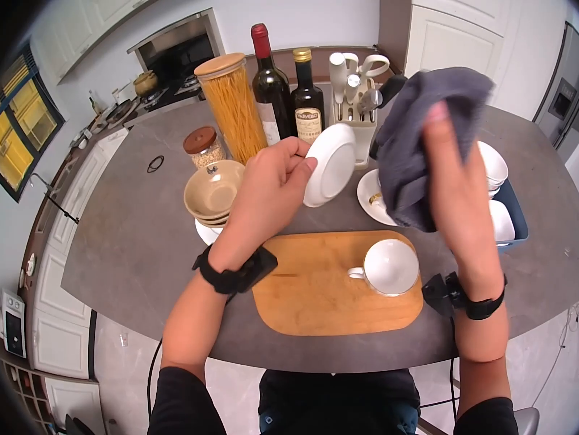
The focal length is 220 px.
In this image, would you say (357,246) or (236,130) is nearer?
(357,246)

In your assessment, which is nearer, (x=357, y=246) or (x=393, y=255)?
(x=393, y=255)

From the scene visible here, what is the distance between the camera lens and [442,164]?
12.4 centimetres

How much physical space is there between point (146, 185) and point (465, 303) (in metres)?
0.795

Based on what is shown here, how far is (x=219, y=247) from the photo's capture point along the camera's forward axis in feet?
0.747

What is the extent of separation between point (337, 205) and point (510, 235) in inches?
15.63

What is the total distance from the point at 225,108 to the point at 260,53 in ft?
0.432

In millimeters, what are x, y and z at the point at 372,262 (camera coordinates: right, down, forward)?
(123, 67, 313)

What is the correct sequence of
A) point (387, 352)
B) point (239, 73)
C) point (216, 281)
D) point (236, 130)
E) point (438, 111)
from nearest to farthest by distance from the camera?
point (438, 111)
point (216, 281)
point (387, 352)
point (239, 73)
point (236, 130)

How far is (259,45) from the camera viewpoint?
30.4cm

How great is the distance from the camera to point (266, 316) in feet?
1.137

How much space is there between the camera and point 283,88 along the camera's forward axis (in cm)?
37.8

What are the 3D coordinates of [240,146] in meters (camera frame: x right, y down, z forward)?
(-0.114, -0.161, 0.488)

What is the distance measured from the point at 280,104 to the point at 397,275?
384 mm

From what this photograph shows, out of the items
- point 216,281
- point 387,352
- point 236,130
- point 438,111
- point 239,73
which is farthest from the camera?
point 236,130

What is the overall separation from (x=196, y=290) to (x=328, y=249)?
23.6 centimetres

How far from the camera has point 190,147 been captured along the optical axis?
1.585ft

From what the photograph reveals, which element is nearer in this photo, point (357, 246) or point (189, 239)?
point (357, 246)

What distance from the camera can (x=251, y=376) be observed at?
1061mm

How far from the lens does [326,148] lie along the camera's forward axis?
27.3cm

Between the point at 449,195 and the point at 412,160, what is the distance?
3.9 cm

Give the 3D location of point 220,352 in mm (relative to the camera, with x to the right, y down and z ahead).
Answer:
(-130, 240, 334)

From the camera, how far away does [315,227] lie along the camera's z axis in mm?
438
